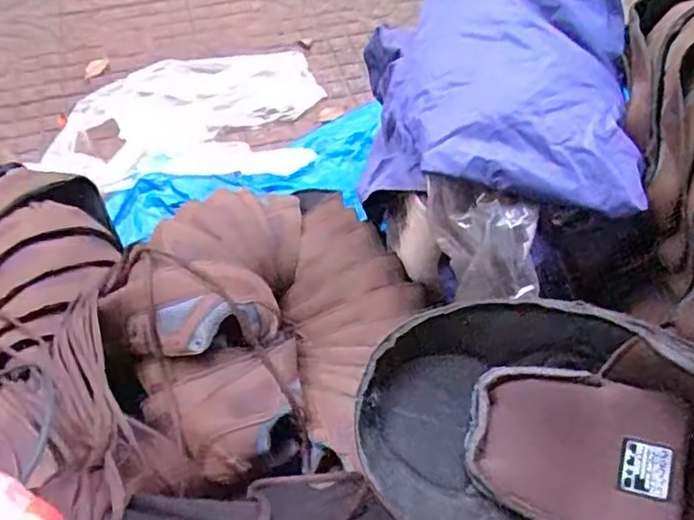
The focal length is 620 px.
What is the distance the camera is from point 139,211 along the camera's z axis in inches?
38.30

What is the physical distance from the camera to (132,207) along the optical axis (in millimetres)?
966

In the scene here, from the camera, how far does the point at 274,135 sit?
1079mm

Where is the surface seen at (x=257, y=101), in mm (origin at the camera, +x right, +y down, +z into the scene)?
(-159, -282, 1104)

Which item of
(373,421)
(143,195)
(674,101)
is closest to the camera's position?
(373,421)

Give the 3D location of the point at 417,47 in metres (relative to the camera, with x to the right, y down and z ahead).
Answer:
(0.080, -0.244, 0.710)

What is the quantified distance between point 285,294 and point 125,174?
41.4cm

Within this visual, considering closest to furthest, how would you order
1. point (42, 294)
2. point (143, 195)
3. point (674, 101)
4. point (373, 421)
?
point (373, 421) → point (674, 101) → point (42, 294) → point (143, 195)

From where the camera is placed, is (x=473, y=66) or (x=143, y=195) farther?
(x=143, y=195)

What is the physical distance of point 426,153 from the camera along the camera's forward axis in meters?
0.608

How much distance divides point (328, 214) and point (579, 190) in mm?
307

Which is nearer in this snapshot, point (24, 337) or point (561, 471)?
point (561, 471)

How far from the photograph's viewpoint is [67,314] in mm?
653

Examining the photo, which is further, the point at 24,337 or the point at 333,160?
the point at 333,160

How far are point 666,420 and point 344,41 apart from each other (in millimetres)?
1080

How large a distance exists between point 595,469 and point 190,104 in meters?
0.928

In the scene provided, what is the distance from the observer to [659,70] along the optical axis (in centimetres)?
63.3

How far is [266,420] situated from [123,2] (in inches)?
43.19

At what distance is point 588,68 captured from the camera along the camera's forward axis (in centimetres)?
64.0

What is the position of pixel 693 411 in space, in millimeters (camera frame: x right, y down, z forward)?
(196, 86, 351)

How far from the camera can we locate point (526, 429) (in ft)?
1.153

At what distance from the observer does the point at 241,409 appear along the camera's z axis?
0.603 m

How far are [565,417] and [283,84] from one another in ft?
2.973
